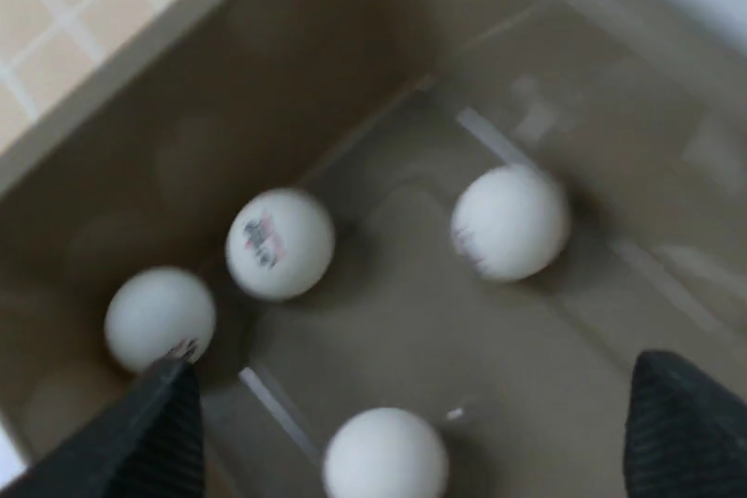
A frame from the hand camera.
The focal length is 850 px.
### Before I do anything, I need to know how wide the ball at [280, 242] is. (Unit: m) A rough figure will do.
roughly 0.04m

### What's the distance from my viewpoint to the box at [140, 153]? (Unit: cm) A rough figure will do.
roughly 31cm

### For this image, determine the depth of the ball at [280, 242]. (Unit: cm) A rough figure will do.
roughly 32cm

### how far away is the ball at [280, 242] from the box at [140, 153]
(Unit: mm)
roughly 61mm

